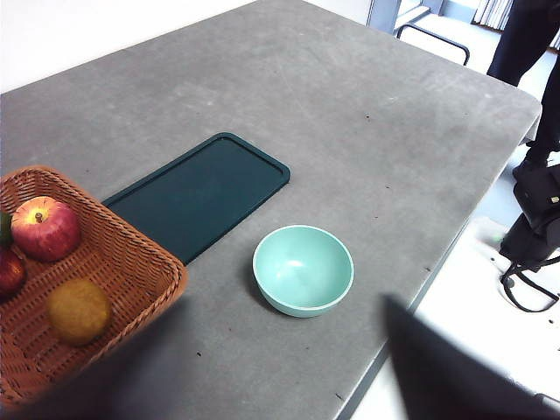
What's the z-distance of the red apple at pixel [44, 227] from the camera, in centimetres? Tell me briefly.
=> The red apple at pixel [44, 227] sits about 45.0 cm away.
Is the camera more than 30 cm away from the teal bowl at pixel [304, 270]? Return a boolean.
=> True
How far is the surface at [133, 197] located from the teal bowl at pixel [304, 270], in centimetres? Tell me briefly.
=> Best guess: 27.6 cm.
